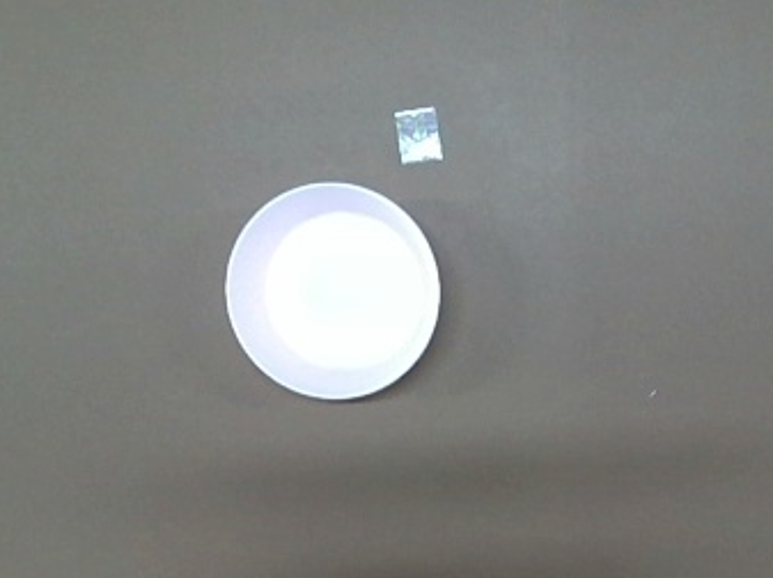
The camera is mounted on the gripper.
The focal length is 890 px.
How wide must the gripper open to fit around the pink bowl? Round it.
around 0.12 m
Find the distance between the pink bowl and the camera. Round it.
around 0.54 m
